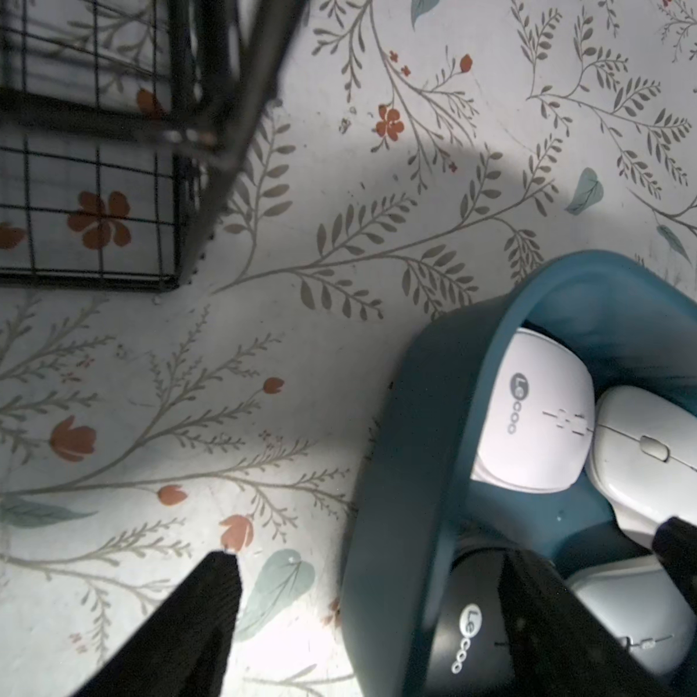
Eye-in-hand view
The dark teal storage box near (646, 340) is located 0.14 m from the end effector's fingertips.
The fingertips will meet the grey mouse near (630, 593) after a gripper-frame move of 0.12 m to the right, 0.08 m down and 0.04 m forward.
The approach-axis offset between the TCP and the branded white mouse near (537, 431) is 0.06 m.
